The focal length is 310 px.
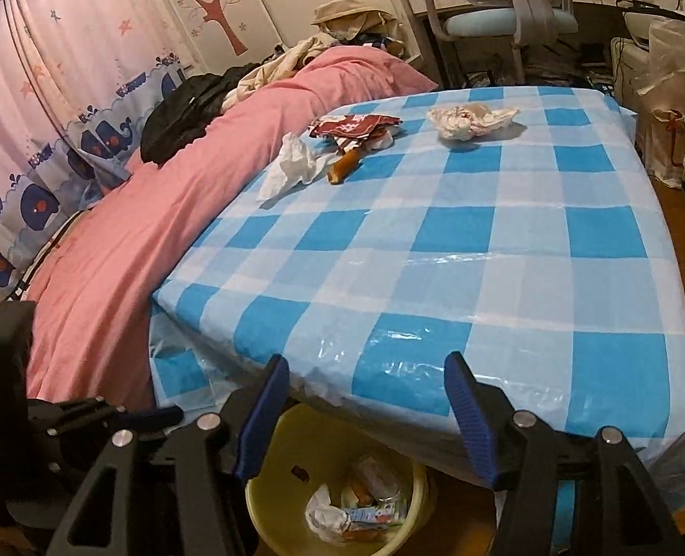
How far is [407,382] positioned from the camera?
15.5 centimetres

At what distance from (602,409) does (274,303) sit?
0.228 m

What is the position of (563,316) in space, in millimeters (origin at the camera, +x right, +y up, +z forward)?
(120, -21, 139)

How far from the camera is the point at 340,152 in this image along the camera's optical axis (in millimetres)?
405

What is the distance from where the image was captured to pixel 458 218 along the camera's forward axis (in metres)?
0.229

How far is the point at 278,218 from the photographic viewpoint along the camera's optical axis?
0.345 meters

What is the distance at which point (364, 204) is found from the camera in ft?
0.972

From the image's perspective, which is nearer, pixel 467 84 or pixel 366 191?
pixel 366 191

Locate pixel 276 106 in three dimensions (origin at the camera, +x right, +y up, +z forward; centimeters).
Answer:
(-14.7, 36.4, 58.8)

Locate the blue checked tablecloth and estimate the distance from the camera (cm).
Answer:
[469,247], 20.4 cm

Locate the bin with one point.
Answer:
(265, 517)

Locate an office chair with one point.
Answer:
[510,13]

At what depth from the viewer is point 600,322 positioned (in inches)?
4.89

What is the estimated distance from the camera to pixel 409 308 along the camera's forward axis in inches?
7.43

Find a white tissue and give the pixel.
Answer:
(291, 166)

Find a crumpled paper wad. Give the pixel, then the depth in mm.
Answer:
(469, 120), 284 mm

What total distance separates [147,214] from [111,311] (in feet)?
0.735

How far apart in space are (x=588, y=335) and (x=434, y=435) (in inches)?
3.84

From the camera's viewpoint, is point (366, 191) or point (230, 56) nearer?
point (366, 191)

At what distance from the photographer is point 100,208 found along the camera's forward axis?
102.1cm

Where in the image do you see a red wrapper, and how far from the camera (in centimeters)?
(352, 125), 40.8 centimeters

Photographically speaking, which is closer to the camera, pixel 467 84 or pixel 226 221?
pixel 226 221

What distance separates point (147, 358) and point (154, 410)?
18.8 cm
